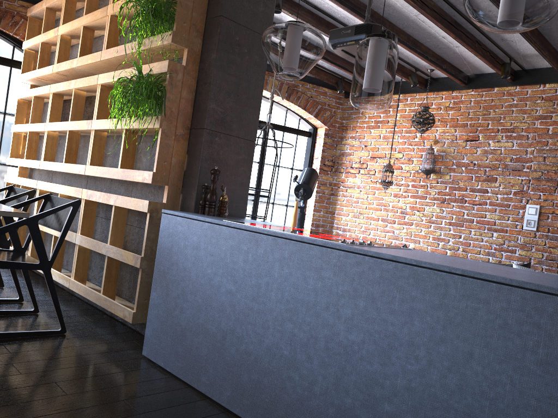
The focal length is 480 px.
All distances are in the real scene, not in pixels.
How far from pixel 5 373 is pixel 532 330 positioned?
2211mm

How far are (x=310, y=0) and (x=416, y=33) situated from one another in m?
1.09

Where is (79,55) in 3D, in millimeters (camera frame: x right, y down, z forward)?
(-1564, -1233, 3794)

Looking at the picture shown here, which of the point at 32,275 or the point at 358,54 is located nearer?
the point at 358,54

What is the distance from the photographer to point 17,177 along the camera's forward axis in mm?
4528

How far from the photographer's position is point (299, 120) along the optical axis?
677 cm

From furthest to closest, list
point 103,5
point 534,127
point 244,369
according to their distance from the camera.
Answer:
point 534,127 > point 103,5 > point 244,369

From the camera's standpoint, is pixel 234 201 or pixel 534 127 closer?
pixel 234 201

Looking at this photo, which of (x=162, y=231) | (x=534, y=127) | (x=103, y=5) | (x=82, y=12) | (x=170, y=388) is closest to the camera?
(x=170, y=388)

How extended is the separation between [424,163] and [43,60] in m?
4.14

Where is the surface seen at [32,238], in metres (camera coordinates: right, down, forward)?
(-1.39, 0.15, 2.73)

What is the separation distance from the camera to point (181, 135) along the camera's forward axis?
291cm

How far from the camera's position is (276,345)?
1995mm

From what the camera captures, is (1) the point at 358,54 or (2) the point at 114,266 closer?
(1) the point at 358,54

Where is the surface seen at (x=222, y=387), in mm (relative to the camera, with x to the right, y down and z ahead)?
(-261, 805, 2211)

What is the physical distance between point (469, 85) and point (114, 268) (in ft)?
14.2

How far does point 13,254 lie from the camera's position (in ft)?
9.74

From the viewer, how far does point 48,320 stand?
10.3 ft

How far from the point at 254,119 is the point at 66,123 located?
167 centimetres

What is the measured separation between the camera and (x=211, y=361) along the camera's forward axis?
7.48ft

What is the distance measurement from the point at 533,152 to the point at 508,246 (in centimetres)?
100

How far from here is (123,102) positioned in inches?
114

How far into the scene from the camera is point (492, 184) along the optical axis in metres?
5.21
